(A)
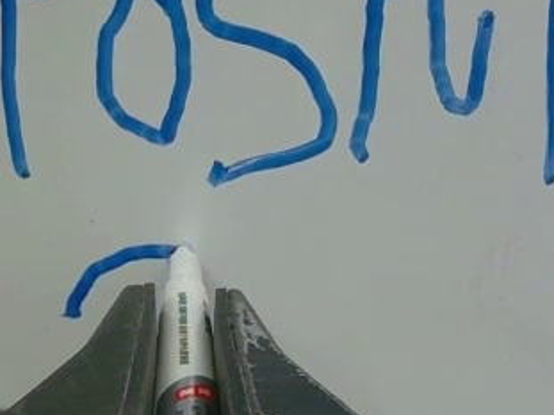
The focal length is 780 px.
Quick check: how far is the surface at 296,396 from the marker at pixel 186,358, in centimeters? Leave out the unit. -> 3.1
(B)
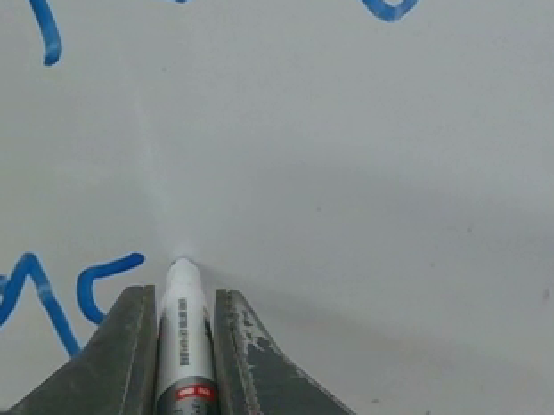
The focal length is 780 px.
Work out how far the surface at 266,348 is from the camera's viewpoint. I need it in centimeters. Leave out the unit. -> 11.1
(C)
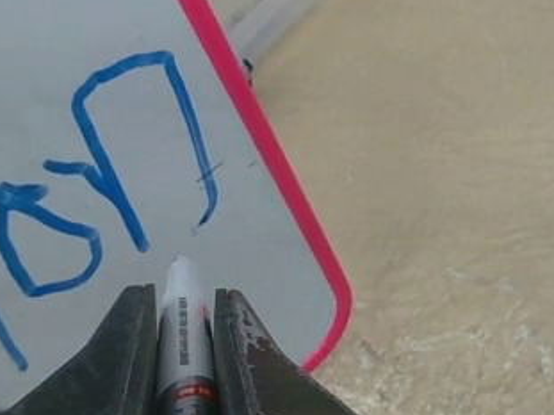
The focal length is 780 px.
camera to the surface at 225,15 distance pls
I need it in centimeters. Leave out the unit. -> 34.3
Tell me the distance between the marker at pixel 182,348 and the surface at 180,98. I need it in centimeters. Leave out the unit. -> 8.1
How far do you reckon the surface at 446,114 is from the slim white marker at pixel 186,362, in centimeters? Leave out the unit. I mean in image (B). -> 9.8
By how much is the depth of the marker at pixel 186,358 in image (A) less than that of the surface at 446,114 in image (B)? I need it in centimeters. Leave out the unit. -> 5.8
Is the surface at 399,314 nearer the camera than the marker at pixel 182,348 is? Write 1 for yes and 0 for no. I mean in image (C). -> 0
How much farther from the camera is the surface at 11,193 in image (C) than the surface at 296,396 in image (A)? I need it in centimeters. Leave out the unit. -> 7.7
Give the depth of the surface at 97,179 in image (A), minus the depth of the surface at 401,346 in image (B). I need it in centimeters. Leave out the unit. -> -3.4
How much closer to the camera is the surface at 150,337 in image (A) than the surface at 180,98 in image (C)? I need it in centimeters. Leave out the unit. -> 6.8
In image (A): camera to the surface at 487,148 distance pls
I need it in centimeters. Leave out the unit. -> 18.1
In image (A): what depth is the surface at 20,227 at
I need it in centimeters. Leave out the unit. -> 17.4
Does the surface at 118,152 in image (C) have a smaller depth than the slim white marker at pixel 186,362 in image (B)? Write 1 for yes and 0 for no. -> 0
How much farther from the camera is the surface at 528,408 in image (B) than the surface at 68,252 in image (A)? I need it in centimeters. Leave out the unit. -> 5.0
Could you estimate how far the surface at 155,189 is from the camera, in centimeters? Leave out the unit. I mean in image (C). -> 19.1
